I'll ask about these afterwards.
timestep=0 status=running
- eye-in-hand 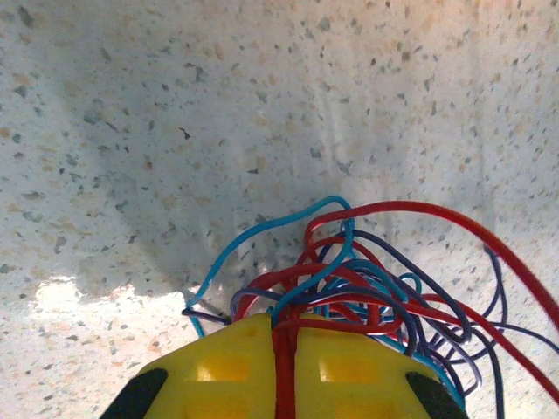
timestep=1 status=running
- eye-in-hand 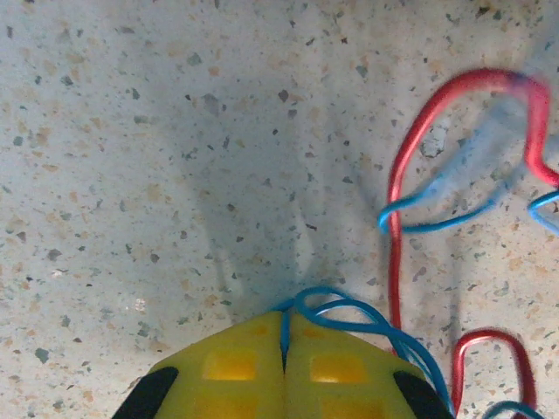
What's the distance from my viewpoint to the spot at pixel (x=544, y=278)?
Looks like 10.0 centimeters.
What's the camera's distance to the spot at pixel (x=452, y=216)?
It's about 9.2 centimeters away.
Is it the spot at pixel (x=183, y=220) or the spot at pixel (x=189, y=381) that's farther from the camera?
The spot at pixel (x=183, y=220) is deeper.
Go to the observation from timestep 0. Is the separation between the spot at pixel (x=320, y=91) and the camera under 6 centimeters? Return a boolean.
False
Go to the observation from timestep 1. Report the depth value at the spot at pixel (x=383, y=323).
The camera is 9.7 centimeters from the spot at pixel (x=383, y=323).
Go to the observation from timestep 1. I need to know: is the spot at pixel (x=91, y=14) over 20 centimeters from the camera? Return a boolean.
False
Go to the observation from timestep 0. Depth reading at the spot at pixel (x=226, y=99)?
About 8.9 centimeters from the camera.
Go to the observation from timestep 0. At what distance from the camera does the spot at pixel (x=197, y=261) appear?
Somewhere near 10.2 centimeters.
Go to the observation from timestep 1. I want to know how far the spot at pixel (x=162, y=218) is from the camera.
Roughly 8.4 centimeters from the viewpoint.
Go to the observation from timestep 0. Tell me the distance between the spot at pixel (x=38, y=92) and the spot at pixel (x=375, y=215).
Roughly 10.2 centimeters.
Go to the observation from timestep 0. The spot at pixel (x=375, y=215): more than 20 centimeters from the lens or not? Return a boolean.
False
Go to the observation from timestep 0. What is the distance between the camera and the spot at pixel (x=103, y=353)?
About 10.1 centimeters from the camera.
